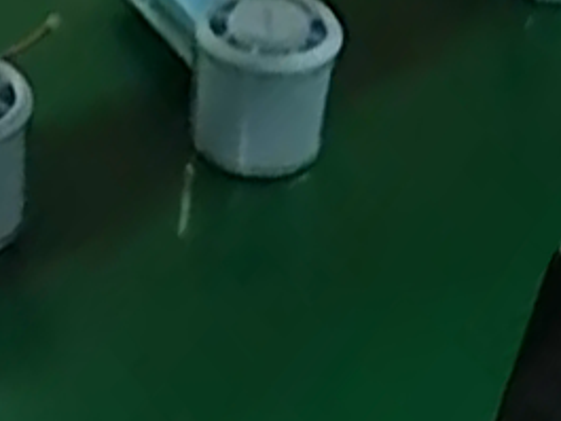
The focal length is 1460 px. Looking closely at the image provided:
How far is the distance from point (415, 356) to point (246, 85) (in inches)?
7.20

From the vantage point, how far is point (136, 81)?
70.4cm

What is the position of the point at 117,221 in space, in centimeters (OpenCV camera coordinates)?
(-8.4, 0.5, 75.2)

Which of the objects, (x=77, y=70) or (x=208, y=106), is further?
(x=77, y=70)

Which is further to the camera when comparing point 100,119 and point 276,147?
point 100,119

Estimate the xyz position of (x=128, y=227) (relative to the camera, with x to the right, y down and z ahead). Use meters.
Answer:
(-0.078, 0.009, 0.749)

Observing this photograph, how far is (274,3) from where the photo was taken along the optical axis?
592 mm

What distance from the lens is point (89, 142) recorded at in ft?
2.44

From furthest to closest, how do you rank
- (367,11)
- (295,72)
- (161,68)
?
1. (367,11)
2. (161,68)
3. (295,72)

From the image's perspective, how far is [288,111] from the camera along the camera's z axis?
22.82 inches

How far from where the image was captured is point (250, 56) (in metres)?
0.57

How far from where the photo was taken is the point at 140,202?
2.423 feet

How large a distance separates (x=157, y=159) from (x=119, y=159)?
0.097 ft

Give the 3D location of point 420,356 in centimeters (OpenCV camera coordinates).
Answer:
(6.5, 6.8, 69.1)

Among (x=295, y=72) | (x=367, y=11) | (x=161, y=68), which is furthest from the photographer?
(x=367, y=11)

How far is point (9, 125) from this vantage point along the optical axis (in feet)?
1.71

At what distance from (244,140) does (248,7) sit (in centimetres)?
5.3

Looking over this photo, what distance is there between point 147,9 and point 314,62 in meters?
0.12

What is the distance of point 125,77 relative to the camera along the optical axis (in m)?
0.71

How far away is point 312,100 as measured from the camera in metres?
0.58

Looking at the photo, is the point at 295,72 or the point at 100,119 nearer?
the point at 295,72

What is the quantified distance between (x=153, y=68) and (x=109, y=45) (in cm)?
3.1

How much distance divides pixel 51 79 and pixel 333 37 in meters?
0.22
